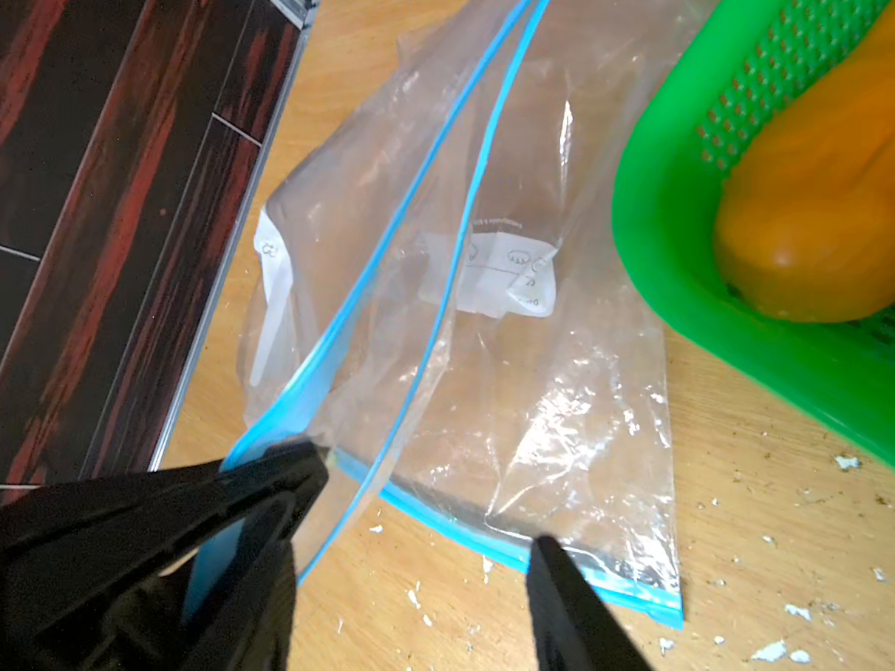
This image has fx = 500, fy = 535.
How far is it, along the gripper's heading, from the fingertips to the biggest orange mango at (x=854, y=190) (inches)? Something like 4.4 inches.
Checking alignment with the biggest orange mango at (x=854, y=190): does the arm go left or right? For the biggest orange mango at (x=854, y=190), it's right.
In the wrist camera's image, what's the vertical gap between the biggest orange mango at (x=854, y=190) and the gripper's pointing direction (inches)? Nudge it 1.4 inches up.
